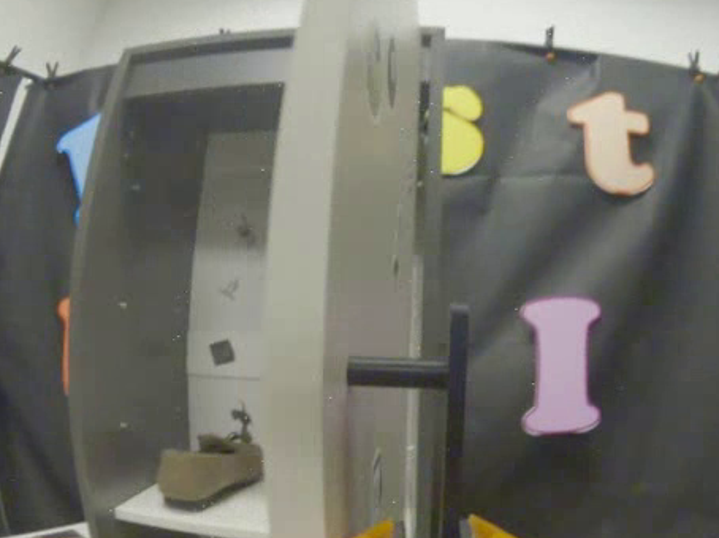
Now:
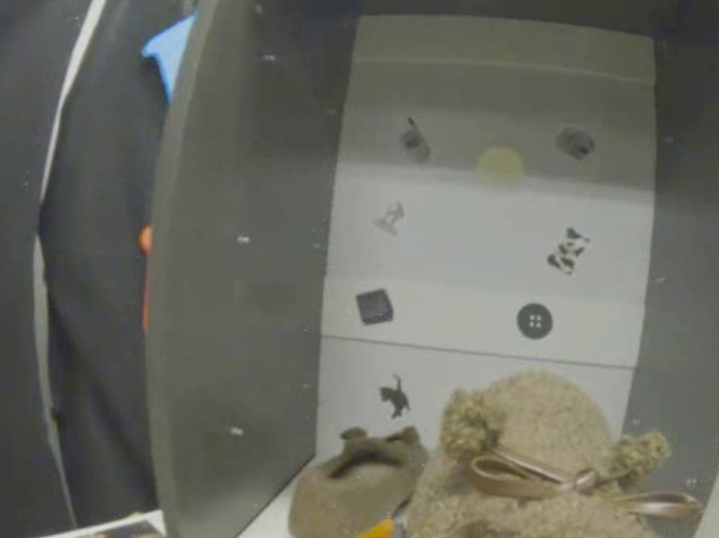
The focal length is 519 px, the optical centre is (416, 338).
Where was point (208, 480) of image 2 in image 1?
[111, 465]
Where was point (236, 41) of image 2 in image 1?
[114, 176]
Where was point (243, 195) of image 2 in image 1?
[121, 281]
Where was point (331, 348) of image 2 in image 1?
[195, 384]
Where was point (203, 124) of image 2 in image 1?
[98, 229]
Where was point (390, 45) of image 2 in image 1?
[230, 157]
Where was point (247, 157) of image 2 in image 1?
[123, 257]
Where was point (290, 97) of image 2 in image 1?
[152, 213]
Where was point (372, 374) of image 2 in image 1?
[225, 401]
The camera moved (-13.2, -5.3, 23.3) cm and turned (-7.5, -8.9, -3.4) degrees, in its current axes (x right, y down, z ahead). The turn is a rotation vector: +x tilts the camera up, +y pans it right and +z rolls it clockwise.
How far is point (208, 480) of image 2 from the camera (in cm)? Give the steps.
Same point in image 1: (111, 465)
Lens distortion: too large to triangulate
Estimated depth ≈ 33.5 cm
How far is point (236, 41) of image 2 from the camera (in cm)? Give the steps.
Same point in image 1: (114, 176)
Lens distortion: too large to triangulate
Estimated depth ≈ 28.1 cm
